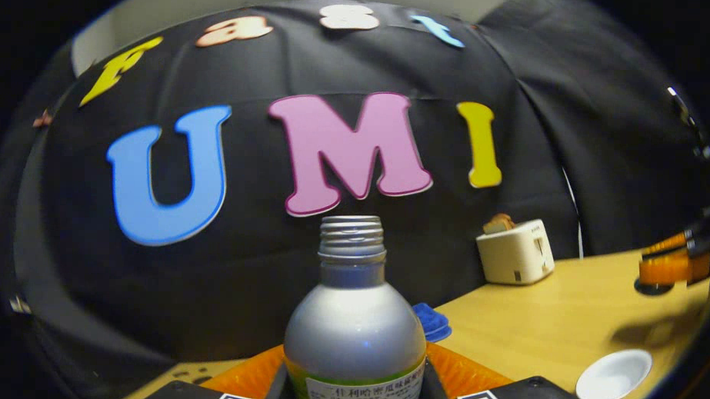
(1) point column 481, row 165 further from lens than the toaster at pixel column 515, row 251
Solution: Yes.
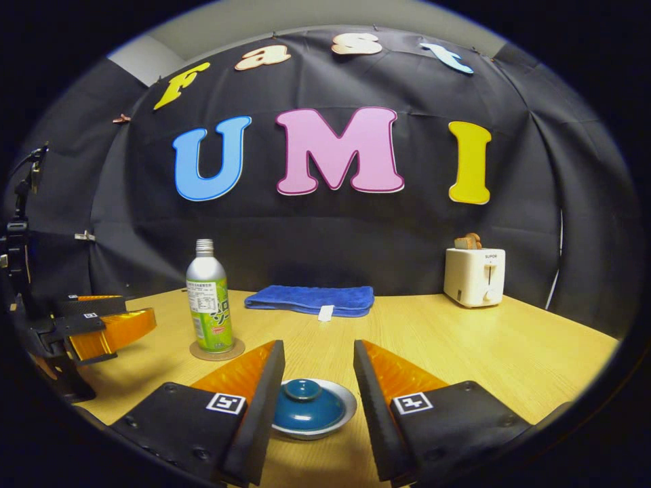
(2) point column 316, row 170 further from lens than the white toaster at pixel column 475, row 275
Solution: Yes.
